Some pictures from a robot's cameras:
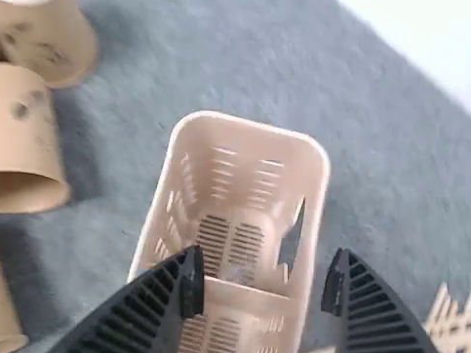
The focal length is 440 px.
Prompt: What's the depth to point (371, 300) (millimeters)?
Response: 107 mm.

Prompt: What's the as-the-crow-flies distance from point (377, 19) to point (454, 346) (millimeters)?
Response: 308 mm.

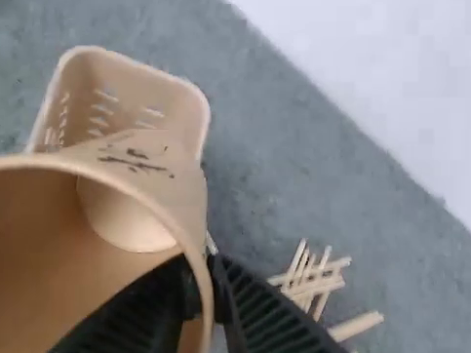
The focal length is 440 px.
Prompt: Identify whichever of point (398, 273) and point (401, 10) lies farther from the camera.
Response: Point (398, 273).

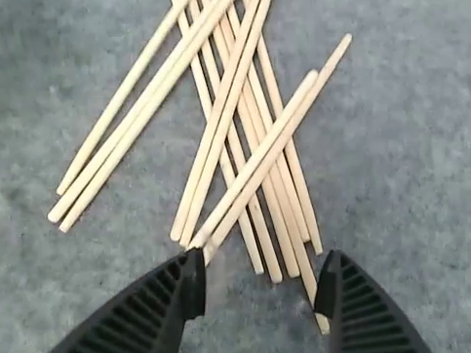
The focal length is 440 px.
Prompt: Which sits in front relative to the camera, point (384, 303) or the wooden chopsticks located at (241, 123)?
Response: Point (384, 303).

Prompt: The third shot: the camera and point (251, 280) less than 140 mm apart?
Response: No.

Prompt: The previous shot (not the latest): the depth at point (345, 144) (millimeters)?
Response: 493 mm.

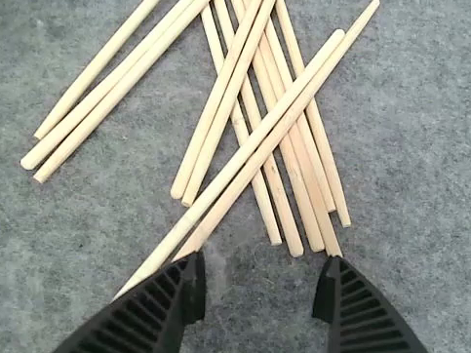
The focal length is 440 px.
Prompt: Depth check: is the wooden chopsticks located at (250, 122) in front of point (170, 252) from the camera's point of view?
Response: No.

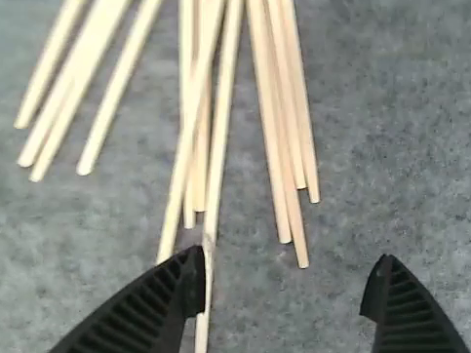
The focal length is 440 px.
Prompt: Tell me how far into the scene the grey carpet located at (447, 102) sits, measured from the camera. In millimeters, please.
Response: 203 mm.

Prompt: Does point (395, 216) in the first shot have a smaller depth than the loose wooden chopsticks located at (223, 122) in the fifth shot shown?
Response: No.

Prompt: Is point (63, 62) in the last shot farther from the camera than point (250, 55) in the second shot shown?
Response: No.

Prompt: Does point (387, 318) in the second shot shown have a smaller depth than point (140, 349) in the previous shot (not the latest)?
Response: No.

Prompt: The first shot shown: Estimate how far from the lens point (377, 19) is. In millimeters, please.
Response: 439 mm.

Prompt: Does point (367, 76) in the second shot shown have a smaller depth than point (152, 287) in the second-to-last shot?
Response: No.

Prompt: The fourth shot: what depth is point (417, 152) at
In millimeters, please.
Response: 211 mm.

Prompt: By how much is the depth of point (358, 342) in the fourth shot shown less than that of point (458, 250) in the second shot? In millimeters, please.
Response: 417 mm.

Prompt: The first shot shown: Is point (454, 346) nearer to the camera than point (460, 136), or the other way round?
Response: Point (454, 346).

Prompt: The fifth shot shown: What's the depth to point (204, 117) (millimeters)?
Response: 197 mm.

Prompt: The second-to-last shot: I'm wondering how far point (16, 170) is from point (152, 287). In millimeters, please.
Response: 95 mm.

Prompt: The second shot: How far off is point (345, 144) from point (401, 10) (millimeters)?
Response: 152 mm.

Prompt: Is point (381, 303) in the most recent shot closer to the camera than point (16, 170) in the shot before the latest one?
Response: Yes.

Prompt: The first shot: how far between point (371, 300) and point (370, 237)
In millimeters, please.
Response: 301 mm.

